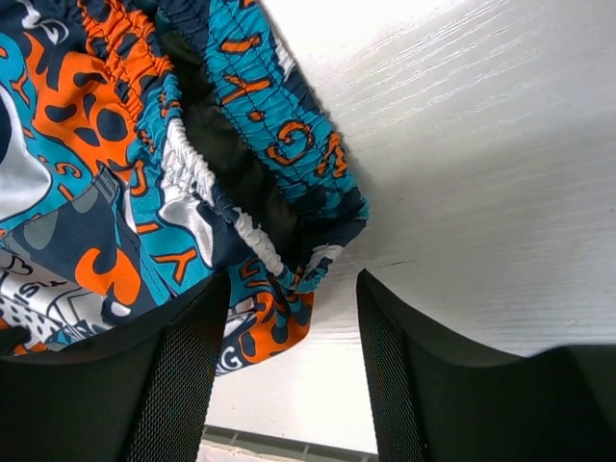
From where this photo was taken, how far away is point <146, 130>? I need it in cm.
12.4 cm
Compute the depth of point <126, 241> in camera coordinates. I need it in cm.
18.2 cm
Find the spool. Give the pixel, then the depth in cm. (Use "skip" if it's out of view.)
skip
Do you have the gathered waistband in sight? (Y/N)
Y
